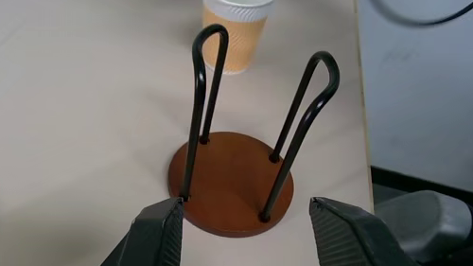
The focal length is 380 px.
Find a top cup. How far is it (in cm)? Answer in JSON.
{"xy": [250, 8], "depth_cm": 34.1}
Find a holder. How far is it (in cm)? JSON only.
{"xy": [239, 196], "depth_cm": 29.6}
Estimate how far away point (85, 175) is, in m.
0.306
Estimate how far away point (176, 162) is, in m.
0.314
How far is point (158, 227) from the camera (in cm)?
7.7
